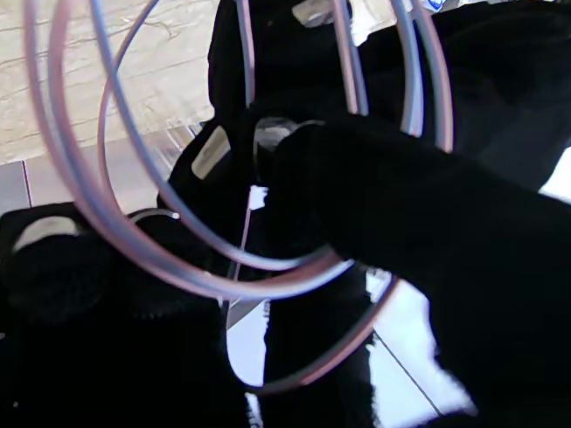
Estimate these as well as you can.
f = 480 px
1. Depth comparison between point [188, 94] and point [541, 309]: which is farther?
point [188, 94]
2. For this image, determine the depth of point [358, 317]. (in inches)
4.6
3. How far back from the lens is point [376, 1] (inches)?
26.5
